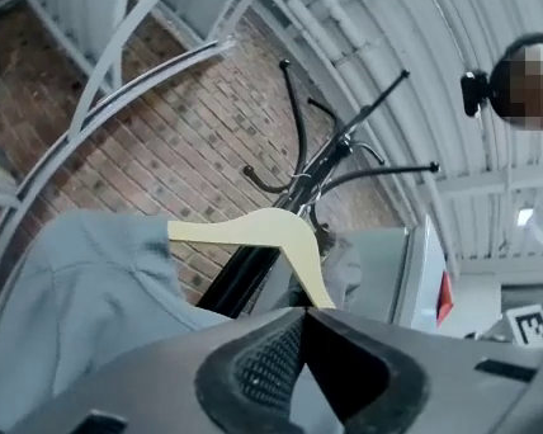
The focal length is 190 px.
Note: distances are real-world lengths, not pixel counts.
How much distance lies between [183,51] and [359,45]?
94.9cm

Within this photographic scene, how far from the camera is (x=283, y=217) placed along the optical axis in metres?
0.220

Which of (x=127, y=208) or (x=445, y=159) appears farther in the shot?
(x=445, y=159)

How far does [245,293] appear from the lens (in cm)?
24.7

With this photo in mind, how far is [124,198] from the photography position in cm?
58.1

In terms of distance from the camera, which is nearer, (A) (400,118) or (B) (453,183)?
(A) (400,118)

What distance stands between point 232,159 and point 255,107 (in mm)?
326

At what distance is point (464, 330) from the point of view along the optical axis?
134.8 cm

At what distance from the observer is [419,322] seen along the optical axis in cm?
31.6

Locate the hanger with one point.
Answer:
(260, 232)

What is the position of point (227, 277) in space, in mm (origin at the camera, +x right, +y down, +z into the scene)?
(-60, 81, 253)

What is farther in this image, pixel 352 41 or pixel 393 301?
pixel 352 41

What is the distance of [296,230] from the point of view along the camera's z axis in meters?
0.222

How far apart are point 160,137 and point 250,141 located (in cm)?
38.4

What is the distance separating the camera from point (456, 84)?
833 millimetres

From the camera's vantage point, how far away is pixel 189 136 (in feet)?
2.334

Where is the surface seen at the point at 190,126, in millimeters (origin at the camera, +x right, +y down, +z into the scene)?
(-332, -360, 715)

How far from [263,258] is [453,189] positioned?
2130mm
